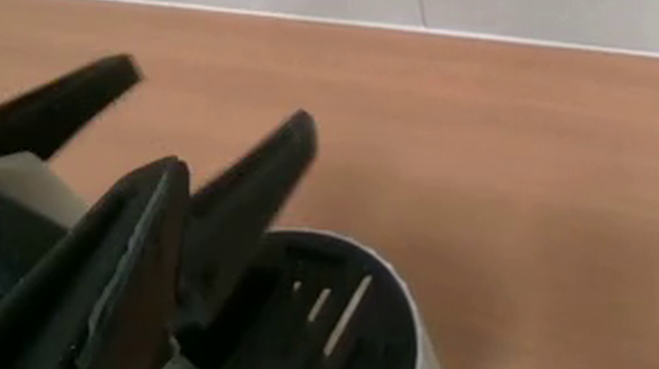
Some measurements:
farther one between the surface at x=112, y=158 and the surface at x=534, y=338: The surface at x=112, y=158.
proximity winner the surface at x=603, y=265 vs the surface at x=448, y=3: The surface at x=603, y=265.
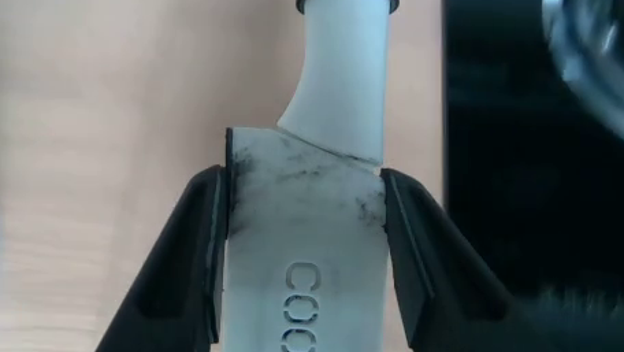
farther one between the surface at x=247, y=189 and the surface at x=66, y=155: The surface at x=66, y=155.
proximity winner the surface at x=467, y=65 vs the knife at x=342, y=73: The knife at x=342, y=73.
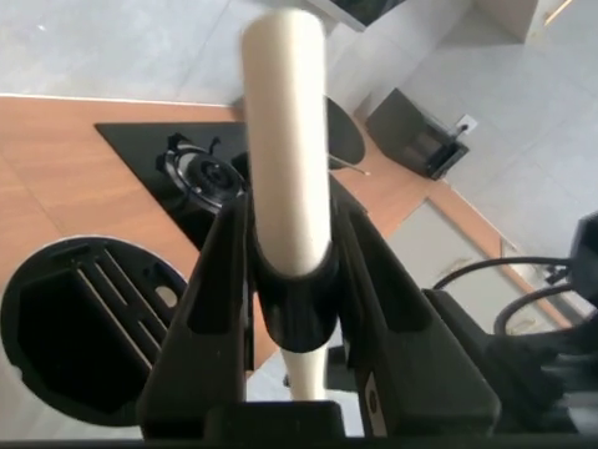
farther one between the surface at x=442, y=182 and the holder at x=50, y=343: The surface at x=442, y=182.
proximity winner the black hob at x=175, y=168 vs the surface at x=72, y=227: The surface at x=72, y=227.
